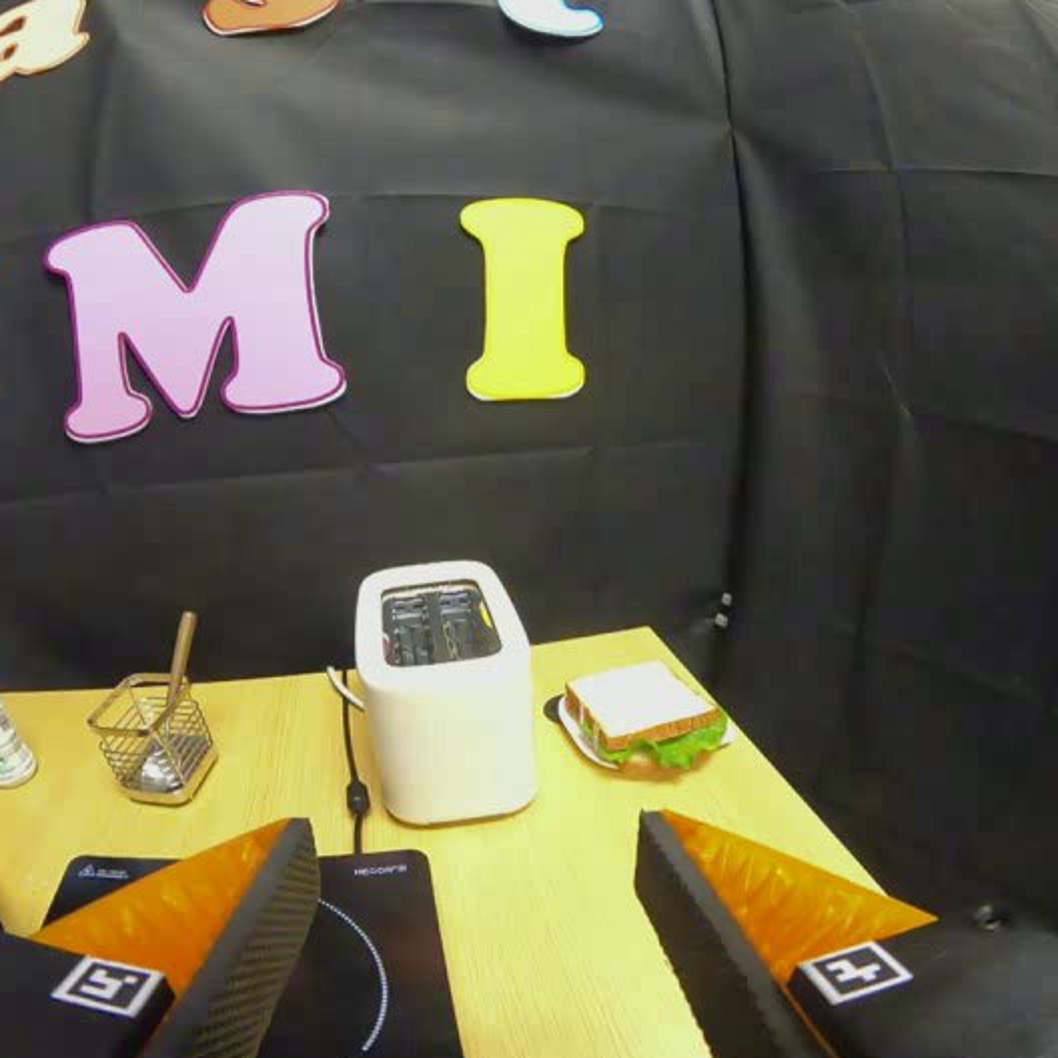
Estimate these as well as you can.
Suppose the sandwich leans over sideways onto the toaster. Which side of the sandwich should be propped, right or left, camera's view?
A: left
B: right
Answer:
A: left
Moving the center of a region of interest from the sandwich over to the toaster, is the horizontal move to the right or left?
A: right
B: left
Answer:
B: left
